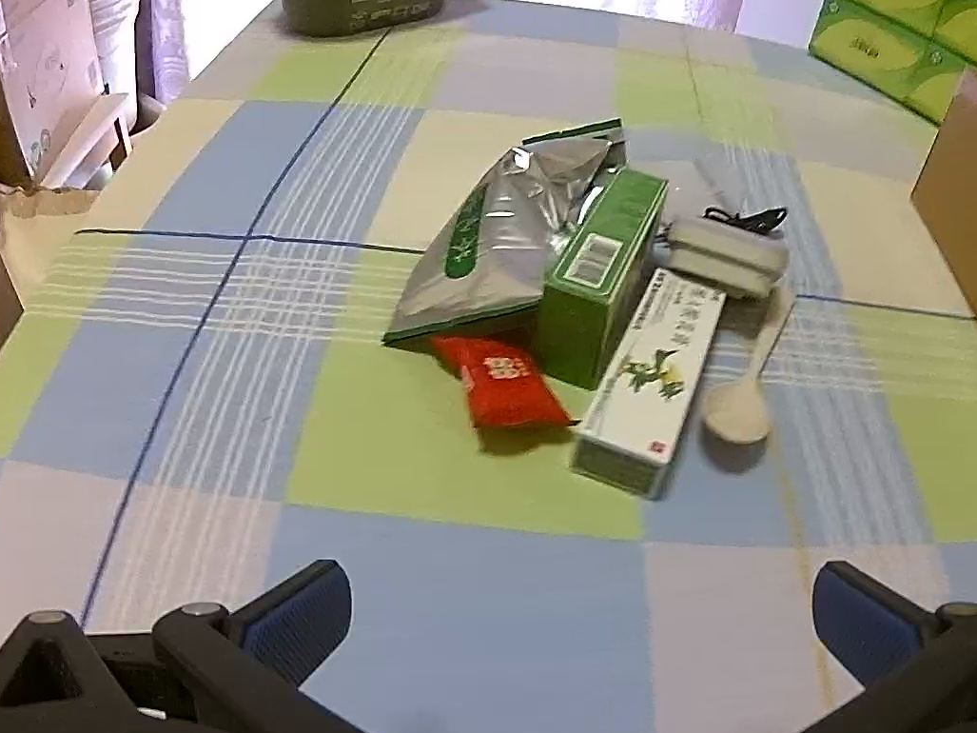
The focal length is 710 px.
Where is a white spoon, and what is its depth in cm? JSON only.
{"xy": [740, 395], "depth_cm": 33.6}
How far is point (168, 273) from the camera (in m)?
0.346
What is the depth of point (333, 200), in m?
0.407
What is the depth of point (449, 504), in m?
0.283
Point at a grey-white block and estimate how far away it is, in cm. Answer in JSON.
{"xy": [728, 252], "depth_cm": 35.2}
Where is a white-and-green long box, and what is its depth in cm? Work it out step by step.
Pixel: (646, 387)
Edge pixels: (610, 366), (693, 398)
Span in the image = √((693 − 610)² + (398 − 366)²) = 89 px
Real span ≈ 3.9 cm
Depth = focal length × real span ÷ span in the image = 710 × 3.9 ÷ 89 = 31.1 cm
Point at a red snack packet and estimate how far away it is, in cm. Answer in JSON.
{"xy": [502, 391], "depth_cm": 30.1}
